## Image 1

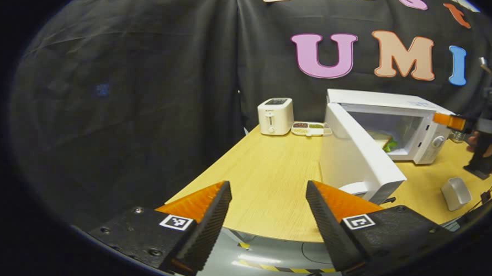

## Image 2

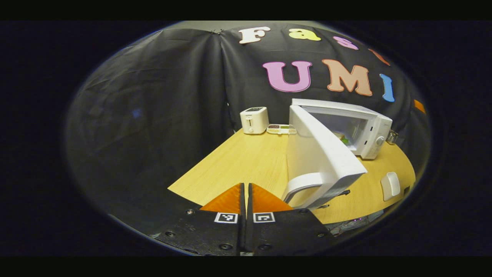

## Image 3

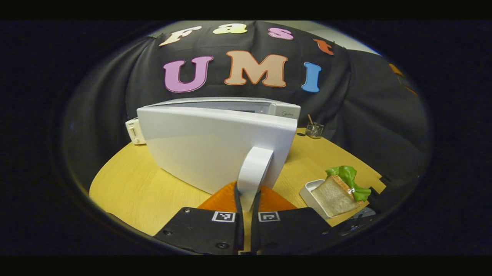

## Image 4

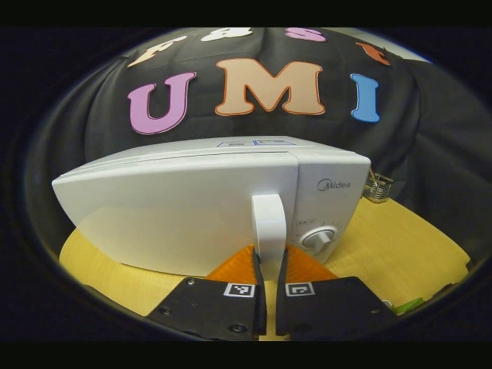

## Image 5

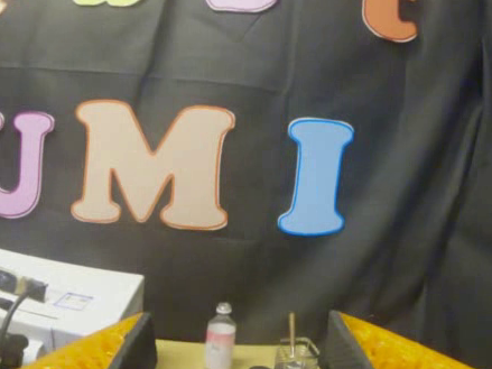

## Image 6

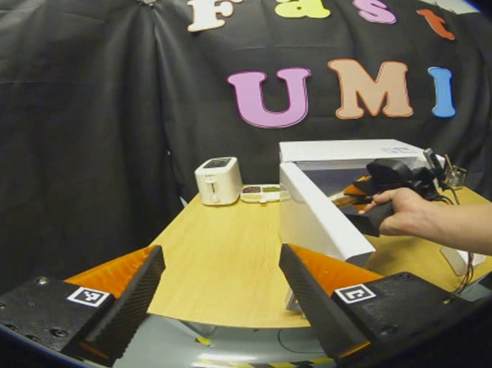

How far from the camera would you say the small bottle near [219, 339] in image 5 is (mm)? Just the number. 664
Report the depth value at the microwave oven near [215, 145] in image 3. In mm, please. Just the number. 148
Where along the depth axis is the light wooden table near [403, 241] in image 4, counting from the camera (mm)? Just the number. 239
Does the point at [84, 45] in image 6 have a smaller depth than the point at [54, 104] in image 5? Yes.
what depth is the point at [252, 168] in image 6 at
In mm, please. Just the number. 949
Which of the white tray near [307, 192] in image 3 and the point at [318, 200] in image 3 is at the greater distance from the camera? white tray near [307, 192] in image 3
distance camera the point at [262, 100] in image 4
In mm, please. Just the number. 455
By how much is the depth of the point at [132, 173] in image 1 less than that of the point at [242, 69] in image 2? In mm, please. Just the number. 160
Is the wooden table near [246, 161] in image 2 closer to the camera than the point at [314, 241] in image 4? No.
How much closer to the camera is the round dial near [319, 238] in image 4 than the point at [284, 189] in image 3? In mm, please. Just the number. 140
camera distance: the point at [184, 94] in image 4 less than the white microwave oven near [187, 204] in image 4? No.
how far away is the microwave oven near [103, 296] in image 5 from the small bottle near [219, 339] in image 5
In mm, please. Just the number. 271
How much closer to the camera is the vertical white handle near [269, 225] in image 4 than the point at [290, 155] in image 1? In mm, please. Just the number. 505
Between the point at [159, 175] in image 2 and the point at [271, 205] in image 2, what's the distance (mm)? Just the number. 680
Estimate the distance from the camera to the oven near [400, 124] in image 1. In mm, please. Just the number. 459
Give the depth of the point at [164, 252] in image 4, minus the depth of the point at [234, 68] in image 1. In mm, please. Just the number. -675
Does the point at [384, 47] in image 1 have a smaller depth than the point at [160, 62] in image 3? No.
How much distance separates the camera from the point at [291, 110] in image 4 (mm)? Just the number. 467
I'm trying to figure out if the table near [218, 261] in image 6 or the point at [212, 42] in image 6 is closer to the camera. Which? table near [218, 261] in image 6
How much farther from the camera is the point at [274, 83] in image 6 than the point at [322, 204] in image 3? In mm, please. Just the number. 599
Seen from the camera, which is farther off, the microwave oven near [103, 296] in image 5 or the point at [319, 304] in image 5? point at [319, 304] in image 5
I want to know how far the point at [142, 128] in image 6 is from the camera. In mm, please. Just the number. 782
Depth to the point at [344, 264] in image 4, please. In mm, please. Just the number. 233
